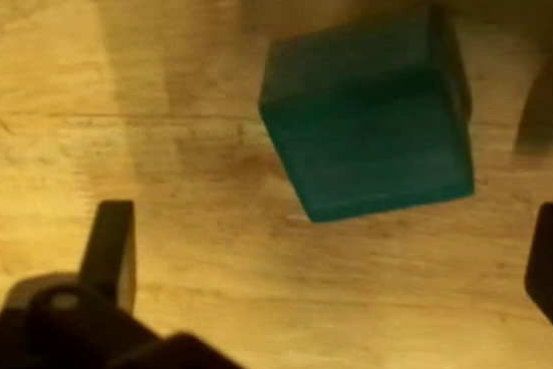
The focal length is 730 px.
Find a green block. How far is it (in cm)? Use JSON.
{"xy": [367, 95], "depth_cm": 14.4}
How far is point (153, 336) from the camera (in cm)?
10.1
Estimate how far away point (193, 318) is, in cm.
25.7
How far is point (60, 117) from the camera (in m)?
0.207
